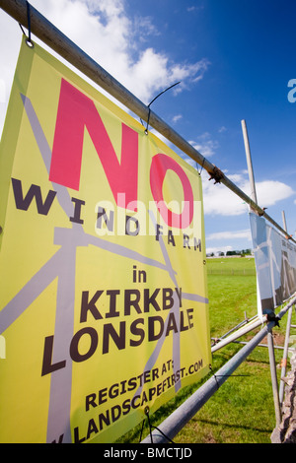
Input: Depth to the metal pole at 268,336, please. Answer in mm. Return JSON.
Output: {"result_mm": 1935}
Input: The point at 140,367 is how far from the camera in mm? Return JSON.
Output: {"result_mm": 932}
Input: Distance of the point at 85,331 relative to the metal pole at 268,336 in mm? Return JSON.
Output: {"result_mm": 1682}
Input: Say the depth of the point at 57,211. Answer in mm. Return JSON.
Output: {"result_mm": 797}
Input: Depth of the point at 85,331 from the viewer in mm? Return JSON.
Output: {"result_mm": 814}
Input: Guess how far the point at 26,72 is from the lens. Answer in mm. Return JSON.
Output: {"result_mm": 774}
